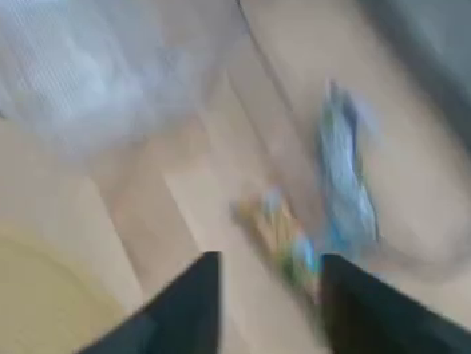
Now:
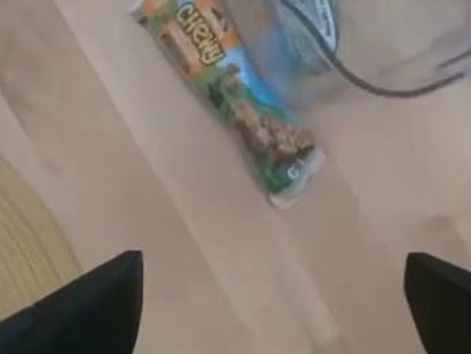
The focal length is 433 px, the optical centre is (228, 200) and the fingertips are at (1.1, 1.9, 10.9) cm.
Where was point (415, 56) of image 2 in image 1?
[434, 247]
